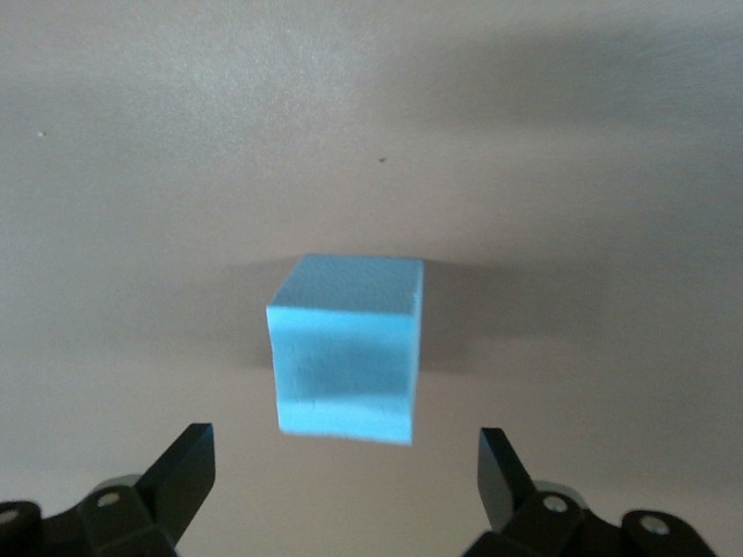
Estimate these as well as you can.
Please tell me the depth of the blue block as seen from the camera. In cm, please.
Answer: ~16.3 centimeters.
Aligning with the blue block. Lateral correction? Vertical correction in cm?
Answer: Left 0.1 centimeters, then up 5.1 centimeters.
